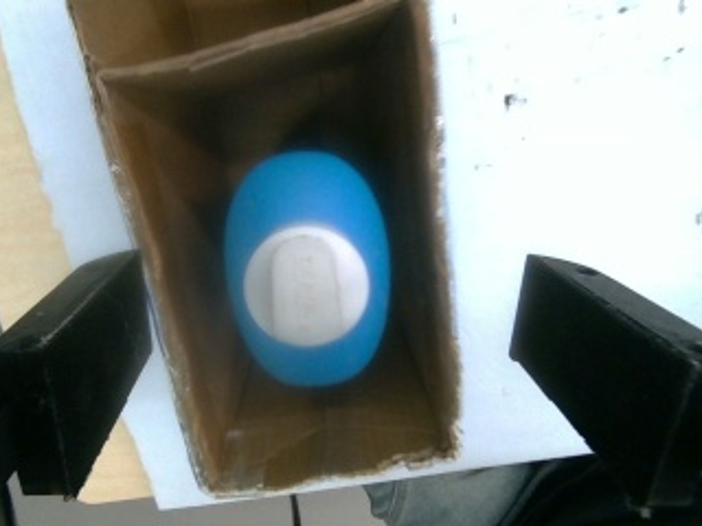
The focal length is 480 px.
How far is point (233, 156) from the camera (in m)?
0.303
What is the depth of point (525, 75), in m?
0.282
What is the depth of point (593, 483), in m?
0.435
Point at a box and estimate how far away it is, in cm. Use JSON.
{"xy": [180, 115], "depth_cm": 21.7}
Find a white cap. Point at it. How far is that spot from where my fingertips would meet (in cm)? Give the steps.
Where the fingertips would meet: pixel (323, 295), depth ≈ 11.4 cm
White cap: pixel (308, 279), depth ≈ 12.0 cm
Forward = object depth − fingertip depth = 12.0 − 11.4 = 0.6 cm
Right of the fingertips ≈ -0.3 cm
Down from the fingertips ≈ -0.3 cm
Straight-line distance = √(forward² + right² + down²) = √(0.6² + (-0.3)² + (-0.3)²) = 0.7 cm
